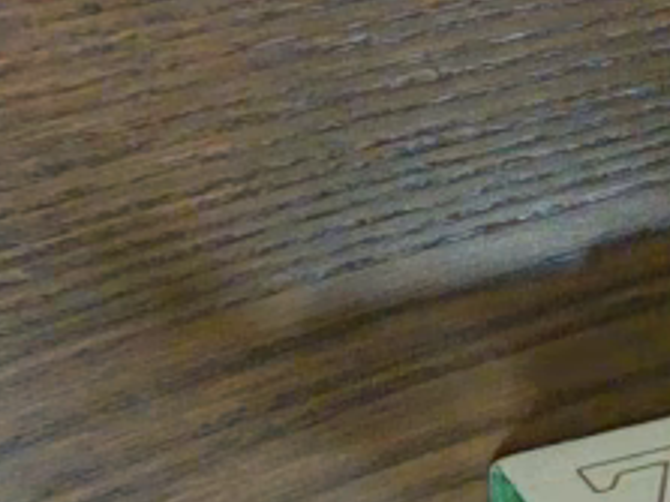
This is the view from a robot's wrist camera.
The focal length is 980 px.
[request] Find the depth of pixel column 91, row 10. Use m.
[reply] 0.083 metres
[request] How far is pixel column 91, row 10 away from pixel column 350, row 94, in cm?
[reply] 2.2 centimetres
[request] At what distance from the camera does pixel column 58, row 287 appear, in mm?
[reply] 89 millimetres
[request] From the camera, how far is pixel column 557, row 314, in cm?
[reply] 10.3 centimetres
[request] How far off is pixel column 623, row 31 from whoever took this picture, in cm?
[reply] 9.4 centimetres
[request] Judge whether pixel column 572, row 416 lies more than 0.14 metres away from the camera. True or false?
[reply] false
